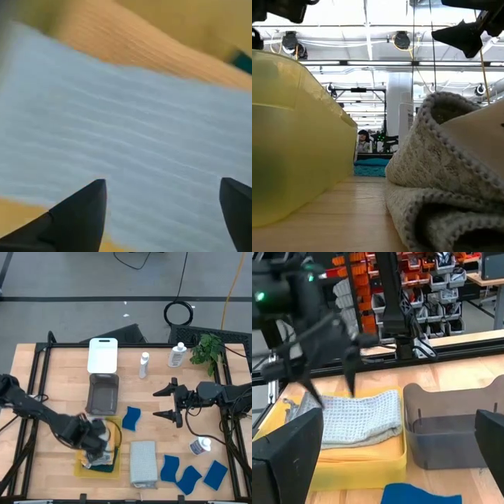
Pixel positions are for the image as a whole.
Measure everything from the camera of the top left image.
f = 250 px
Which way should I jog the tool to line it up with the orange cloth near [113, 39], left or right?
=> left
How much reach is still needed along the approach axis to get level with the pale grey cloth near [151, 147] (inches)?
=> 1.3 in
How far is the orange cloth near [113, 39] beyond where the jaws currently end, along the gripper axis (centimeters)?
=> 6.8 cm
